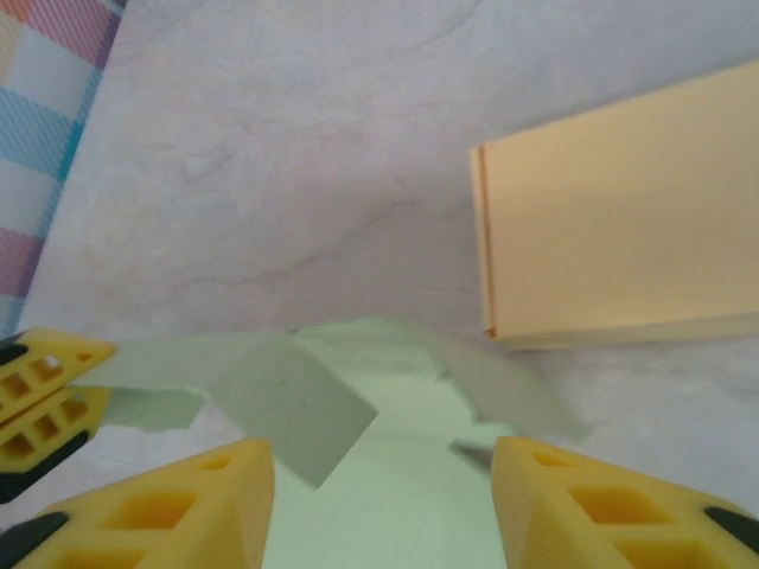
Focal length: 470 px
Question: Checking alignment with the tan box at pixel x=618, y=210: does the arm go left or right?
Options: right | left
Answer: right

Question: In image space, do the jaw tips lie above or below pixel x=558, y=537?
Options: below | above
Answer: above

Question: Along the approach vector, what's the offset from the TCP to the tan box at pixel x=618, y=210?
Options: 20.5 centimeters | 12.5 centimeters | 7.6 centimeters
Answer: 12.5 centimeters

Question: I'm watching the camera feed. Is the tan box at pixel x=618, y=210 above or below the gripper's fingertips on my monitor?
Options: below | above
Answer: above

